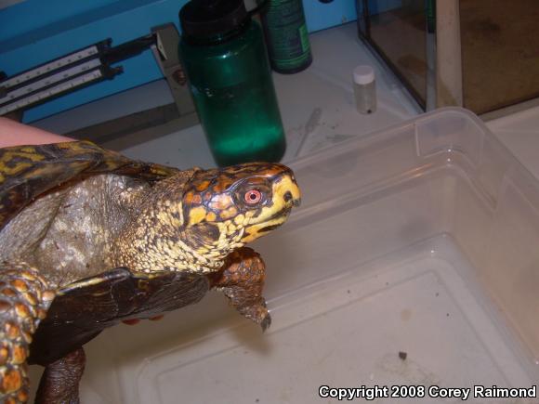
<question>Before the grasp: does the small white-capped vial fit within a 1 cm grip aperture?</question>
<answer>No</answer>
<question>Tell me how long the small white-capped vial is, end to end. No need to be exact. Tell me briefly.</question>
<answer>Around 5 cm, longest side.</answer>
